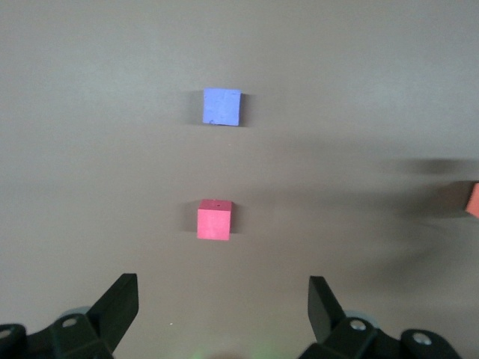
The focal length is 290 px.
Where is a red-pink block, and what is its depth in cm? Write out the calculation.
Position in the image: (213, 211)
Edge pixels: (212, 239), (215, 200)
Size in pixels = sqrt((215 - 212)**2 + (239 - 200)**2) = 39 px
Actual size ~ 7.7 cm
Distance from the camera = focal length * actual size / size in pixels = 290 * 7.7 / 39 = 57.3 cm
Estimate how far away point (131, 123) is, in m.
0.551
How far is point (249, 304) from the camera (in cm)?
64.8
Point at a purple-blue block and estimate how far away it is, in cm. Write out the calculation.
Position in the image: (221, 101)
Edge pixels: (203, 105), (239, 107)
Size in pixels = sqrt((239 - 203)**2 + (107 - 105)**2) = 36 px
Actual size ~ 5.9 cm
Distance from the camera = focal length * actual size / size in pixels = 290 * 5.9 / 36 = 47.5 cm
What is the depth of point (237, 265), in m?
0.625
